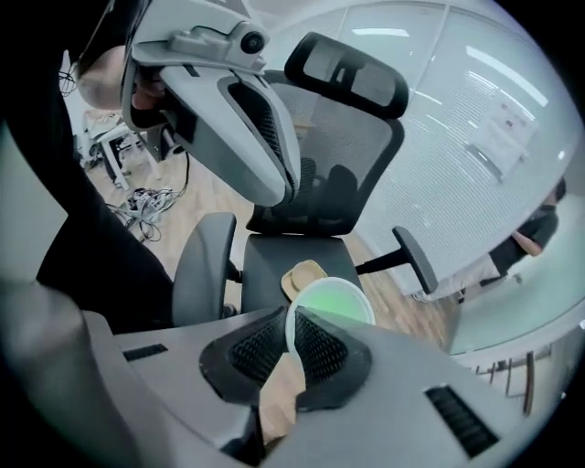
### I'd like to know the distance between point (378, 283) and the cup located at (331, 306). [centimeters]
135.1 centimeters.

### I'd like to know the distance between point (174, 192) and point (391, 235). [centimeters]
228.4 centimeters.

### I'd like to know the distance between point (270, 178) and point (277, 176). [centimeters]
0.6 centimeters.

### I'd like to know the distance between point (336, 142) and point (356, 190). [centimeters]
19.4 centimeters.

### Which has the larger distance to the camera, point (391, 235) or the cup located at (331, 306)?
Point (391, 235).

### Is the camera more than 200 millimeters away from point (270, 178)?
No.

